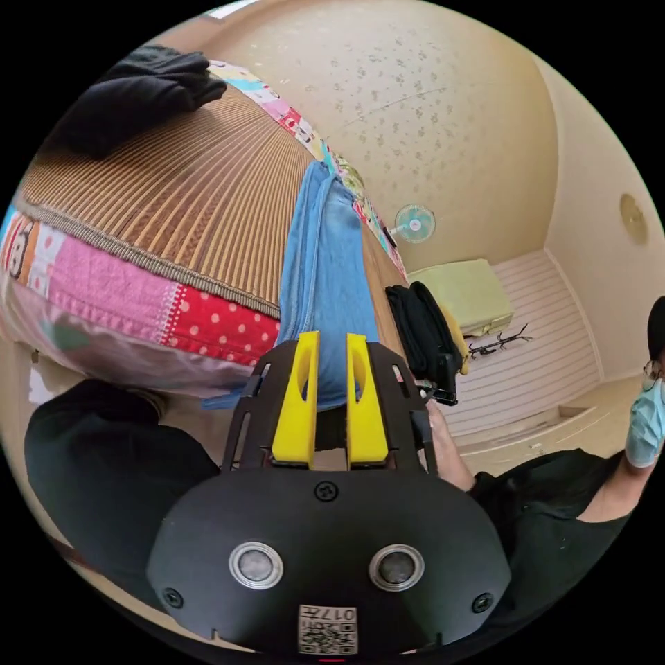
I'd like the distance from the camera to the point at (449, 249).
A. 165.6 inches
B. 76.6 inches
B.
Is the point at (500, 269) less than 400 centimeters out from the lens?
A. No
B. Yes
B.
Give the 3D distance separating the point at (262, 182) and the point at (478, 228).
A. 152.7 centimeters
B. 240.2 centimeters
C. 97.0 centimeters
B.
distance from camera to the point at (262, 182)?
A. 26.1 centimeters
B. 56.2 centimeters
A.
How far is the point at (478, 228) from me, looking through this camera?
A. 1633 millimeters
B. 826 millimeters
A.
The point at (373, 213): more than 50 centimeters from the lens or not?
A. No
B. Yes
B.
